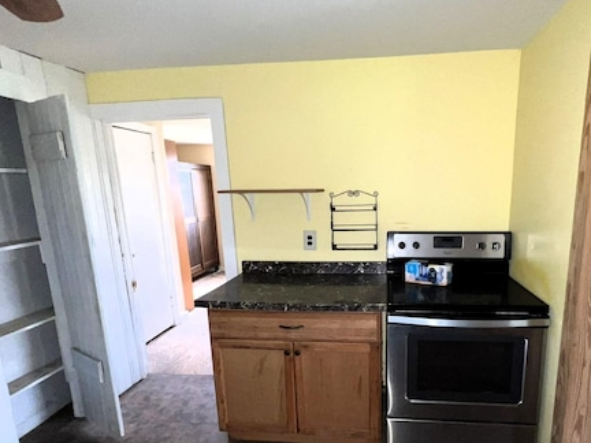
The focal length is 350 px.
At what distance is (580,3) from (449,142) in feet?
2.82

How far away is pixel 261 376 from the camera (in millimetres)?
1866

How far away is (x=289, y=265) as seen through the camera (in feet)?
7.69

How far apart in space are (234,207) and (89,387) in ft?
4.51

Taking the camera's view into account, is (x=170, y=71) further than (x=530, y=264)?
Yes

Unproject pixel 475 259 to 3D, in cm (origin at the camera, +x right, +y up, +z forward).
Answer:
(110, -23, 196)

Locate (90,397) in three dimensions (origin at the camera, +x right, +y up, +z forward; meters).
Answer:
(-1.20, -1.07, 2.24)

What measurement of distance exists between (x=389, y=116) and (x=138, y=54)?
143 cm

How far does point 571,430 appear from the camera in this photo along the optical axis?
1.22 metres

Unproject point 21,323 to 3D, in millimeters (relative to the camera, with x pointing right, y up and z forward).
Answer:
(-1551, -608, 2268)

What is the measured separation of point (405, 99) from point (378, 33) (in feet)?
1.41

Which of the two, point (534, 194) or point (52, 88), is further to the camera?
point (52, 88)

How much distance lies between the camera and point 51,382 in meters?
2.52

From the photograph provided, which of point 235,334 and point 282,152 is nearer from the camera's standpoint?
point 235,334

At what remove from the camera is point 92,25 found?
1.81 m

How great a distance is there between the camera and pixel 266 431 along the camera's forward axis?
1924 millimetres

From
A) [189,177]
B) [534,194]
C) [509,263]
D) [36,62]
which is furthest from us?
[189,177]

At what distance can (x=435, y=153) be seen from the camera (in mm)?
2037

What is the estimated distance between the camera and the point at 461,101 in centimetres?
196

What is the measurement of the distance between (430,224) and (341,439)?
134 cm

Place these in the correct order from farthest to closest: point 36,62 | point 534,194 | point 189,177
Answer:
point 189,177
point 36,62
point 534,194

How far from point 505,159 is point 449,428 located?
4.99 feet

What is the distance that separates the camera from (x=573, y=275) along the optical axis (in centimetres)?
119
